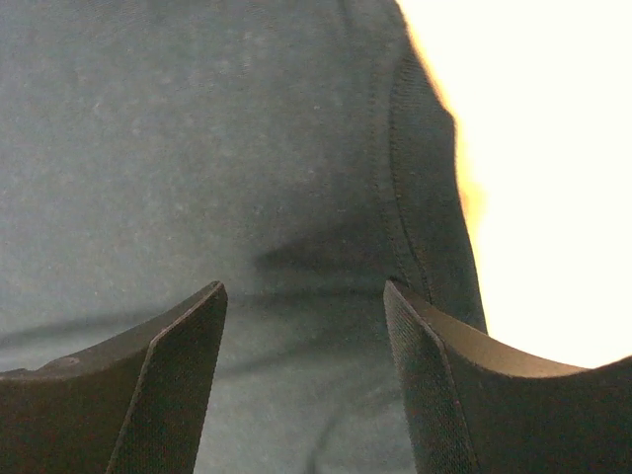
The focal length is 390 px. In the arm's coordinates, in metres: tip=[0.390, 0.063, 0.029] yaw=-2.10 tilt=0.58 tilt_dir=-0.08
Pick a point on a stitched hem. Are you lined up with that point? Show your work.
Stitched hem: pixel (410, 197)
Spot straight below the gripper: (310, 281)
Gap right in the image ≈ 0.037 m
Gap up in the image ≈ 0.036 m
Image right, in the arm's axes = (cos(yaw), sin(yaw)) = (cos(-2.10), sin(-2.10)) = (-0.505, -0.863)
Image up, in the arm's axes = (-sin(yaw), cos(yaw)) = (0.863, -0.505)
Move = gap right · image right + gap up · image up = 0.037 · (-0.505, -0.863) + 0.036 · (0.863, -0.505) = (0.012, -0.050) m
Target = tip + move = (0.390, 0.063) + (0.012, -0.050) = (0.402, 0.013) m
Distance to move = √(0.012² + (-0.050)²) = 0.051 m
Lined up (within 0.02 m)? 0.051 ≥ 0.02, so no
